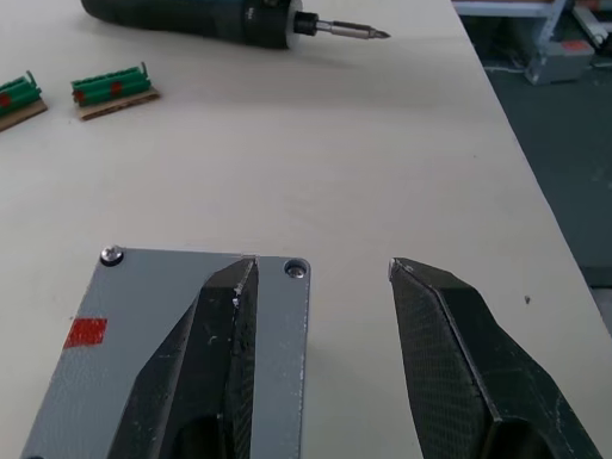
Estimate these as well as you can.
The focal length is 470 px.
**Question:** How much extra distance from the camera does the spot at (x=270, y=36) have compared with the screwed-on lid at (x=166, y=303)? Use mm.
**Answer:** 184mm.

**Question:** Is the spot at (x=178, y=12) nearer the camera than the spot at (x=50, y=141), or is it the reverse?
**Answer:** The spot at (x=50, y=141).

**Question:** i need the depth for the spot at (x=533, y=385)
Use mm.
**Answer:** 62mm.

**Question:** distance from camera to the spot at (x=524, y=388)? Use mm.
**Answer:** 61mm.

**Question:** What's the as-the-crow-flies distance from the spot at (x=270, y=36) to the spot at (x=72, y=128)? Use mm.
**Answer:** 151mm.

**Question:** Q: distance between the screwed-on lid at (x=166, y=303) and the spot at (x=524, y=388)? Use mm.
**Answer:** 117mm.

